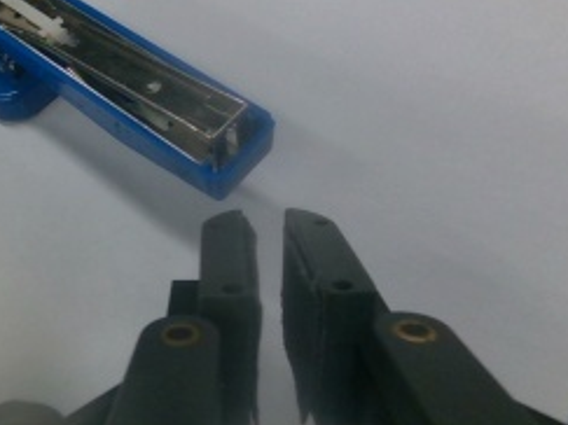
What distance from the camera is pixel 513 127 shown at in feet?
0.557

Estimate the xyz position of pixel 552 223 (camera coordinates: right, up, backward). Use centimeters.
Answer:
(7.5, -0.3, -15.5)

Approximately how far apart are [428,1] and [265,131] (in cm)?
10.9

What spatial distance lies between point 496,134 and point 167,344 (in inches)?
5.39

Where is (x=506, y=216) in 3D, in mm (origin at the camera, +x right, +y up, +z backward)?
(63, -1, -155)

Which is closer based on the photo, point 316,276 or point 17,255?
point 316,276

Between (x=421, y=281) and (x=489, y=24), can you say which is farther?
(x=489, y=24)

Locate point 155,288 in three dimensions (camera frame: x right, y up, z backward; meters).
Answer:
(-0.036, -0.021, -0.137)

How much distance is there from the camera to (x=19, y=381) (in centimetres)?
12.3

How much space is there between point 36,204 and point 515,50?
6.56 inches

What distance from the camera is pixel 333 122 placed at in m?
0.167

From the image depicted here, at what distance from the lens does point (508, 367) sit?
0.134 metres

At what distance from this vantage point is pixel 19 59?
0.145 metres

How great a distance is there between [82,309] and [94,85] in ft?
0.200

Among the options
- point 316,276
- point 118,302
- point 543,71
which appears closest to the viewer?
point 316,276

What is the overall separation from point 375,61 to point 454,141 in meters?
0.039

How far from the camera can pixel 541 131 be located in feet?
0.555

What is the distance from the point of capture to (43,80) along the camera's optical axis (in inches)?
6.09

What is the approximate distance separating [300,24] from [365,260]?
3.64 inches

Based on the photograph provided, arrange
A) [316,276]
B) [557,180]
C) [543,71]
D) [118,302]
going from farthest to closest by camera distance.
[543,71], [557,180], [118,302], [316,276]

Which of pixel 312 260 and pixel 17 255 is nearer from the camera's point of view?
pixel 312 260

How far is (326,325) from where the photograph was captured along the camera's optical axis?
0.250 ft

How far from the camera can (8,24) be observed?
140mm
